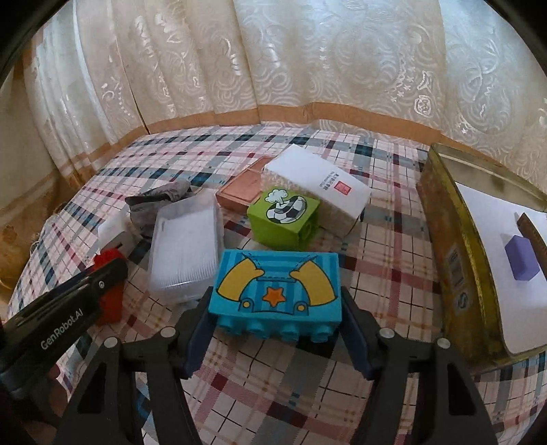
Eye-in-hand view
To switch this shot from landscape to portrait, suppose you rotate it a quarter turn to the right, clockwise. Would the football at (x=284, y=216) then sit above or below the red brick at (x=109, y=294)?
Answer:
below
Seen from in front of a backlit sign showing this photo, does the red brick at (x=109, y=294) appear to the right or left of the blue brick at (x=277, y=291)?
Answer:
left
